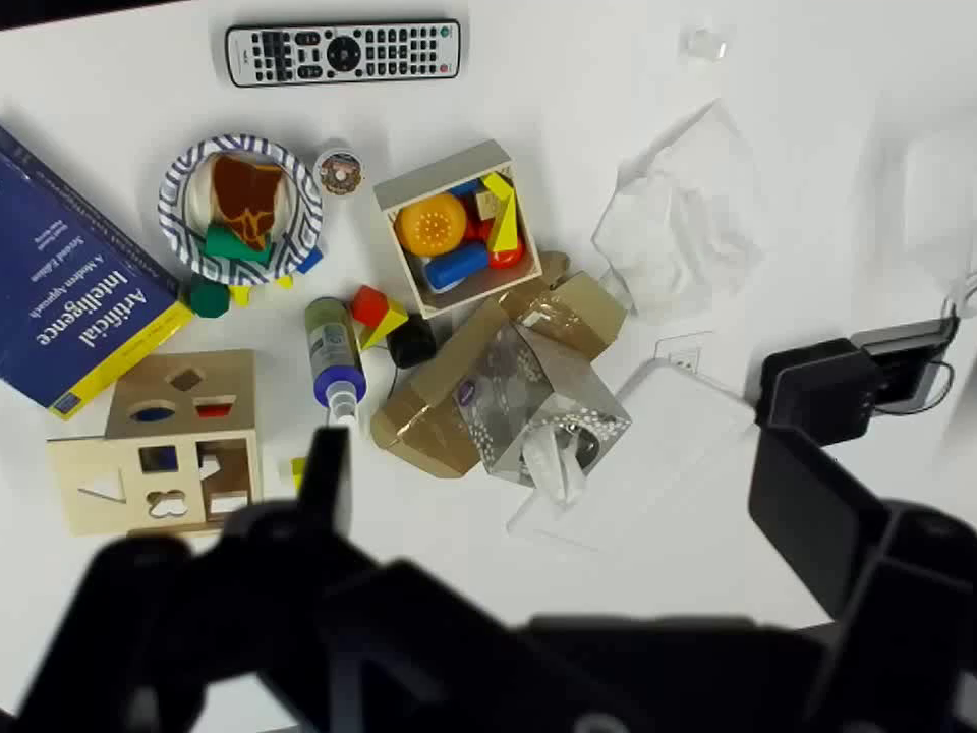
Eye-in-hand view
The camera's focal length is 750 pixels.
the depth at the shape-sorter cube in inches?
29.7 in
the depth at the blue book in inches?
25.8 in
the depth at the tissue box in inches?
31.2 in
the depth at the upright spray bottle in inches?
27.9 in
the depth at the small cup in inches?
27.2 in
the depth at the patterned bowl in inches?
26.1 in
